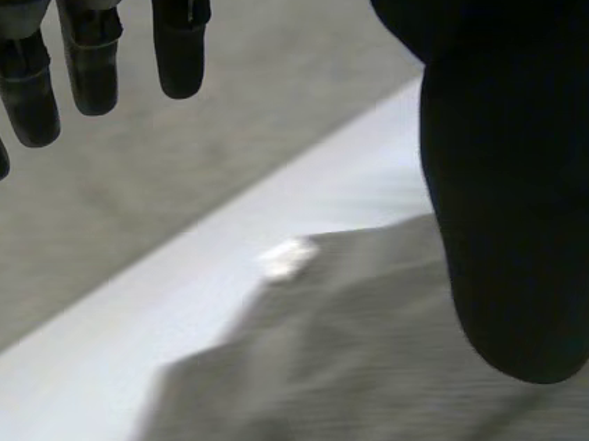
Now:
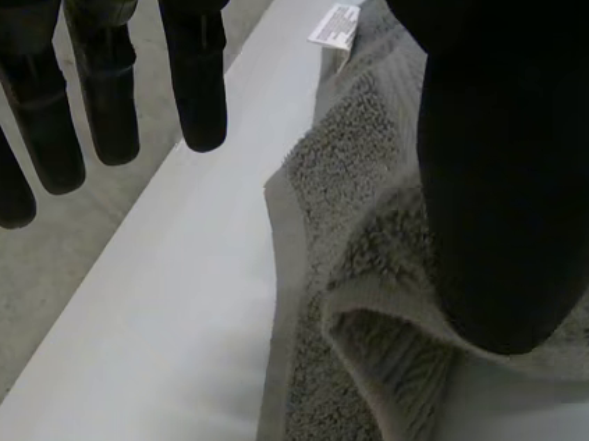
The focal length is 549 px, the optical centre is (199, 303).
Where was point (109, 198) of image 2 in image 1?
[111, 255]
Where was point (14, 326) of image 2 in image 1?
out of view
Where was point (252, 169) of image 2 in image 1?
[194, 319]
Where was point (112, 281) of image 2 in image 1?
[75, 335]
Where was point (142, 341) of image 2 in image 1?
[58, 412]
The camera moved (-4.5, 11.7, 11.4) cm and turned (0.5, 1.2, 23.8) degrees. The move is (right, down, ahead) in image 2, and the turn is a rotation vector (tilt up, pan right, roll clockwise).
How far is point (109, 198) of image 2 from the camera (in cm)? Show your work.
In image 1: (111, 255)
Lens distortion: small
With the camera's turn undone = (111, 255) rotated by (-0.5, -1.2, -23.8) degrees = (89, 302)
Shift in y = 302 - 198 = 104 px
Pixels from centre = 302 - 303 = -1 px
Depth = (focal length * move down - pixels from centre * move ahead) / shift = (549 * 11.7 - (-1) * 11.4) / 104 = (6423.3 - (-11.4)) / 104 = 6434.7 / 104 = 61.9 cm
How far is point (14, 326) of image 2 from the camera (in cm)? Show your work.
In image 1: out of view, so can't triangulate
Estimated depth: about 57.0 cm
